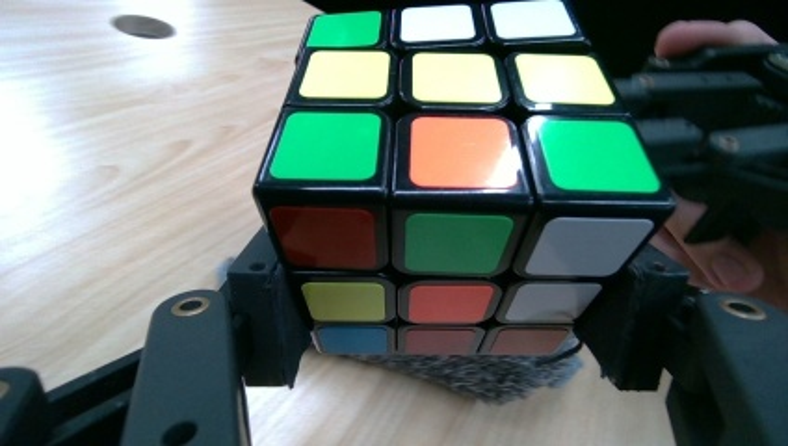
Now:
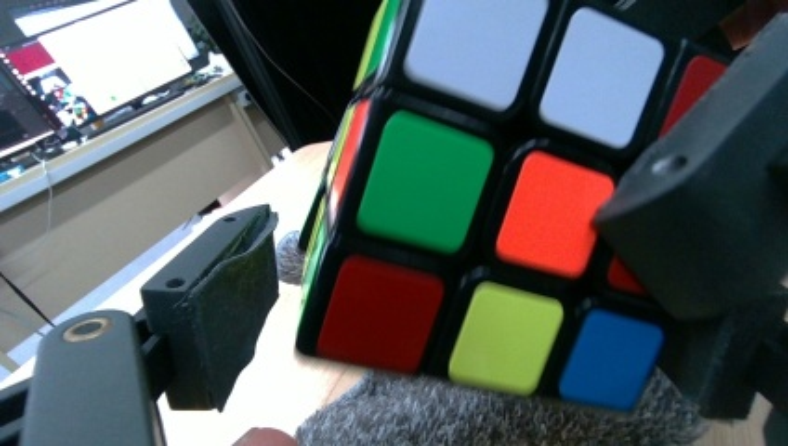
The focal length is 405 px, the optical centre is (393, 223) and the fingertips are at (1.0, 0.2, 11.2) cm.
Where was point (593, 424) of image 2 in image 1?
[487, 357]
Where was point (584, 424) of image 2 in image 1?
[475, 359]
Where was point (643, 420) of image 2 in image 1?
[520, 365]
